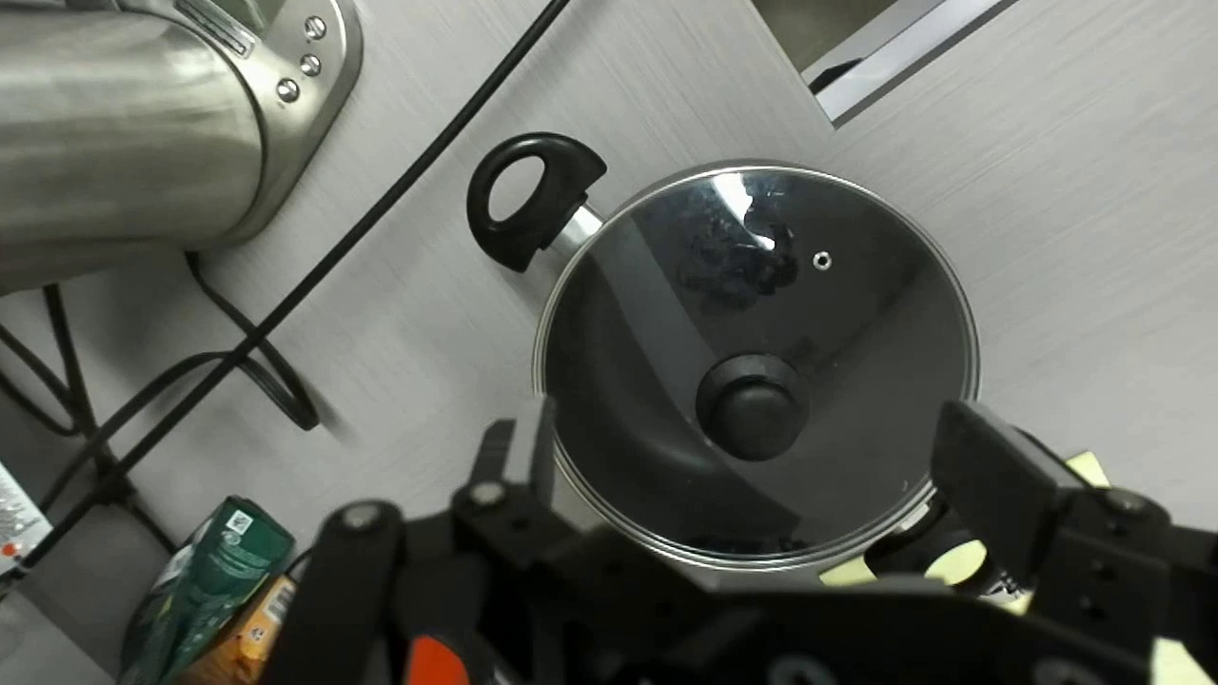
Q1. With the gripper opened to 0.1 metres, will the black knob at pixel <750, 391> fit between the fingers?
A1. yes

